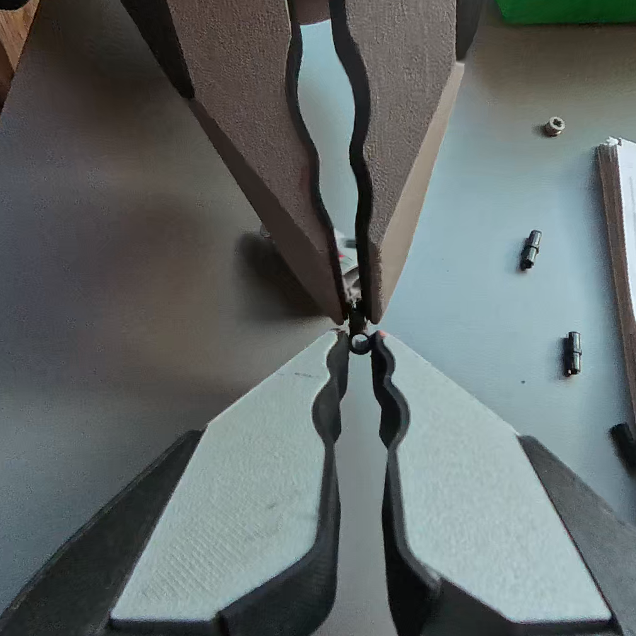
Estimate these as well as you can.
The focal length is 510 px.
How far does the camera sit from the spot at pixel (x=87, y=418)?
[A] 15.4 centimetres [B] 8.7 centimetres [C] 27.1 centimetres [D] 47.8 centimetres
A

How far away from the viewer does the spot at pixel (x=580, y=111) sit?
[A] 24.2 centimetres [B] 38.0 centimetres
A

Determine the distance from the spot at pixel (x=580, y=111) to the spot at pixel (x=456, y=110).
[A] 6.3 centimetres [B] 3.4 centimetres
A

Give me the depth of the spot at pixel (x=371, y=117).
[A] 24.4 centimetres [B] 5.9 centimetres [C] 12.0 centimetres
C

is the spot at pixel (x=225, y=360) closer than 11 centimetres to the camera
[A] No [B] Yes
A

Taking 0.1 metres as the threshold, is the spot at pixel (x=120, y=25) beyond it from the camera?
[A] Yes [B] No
A

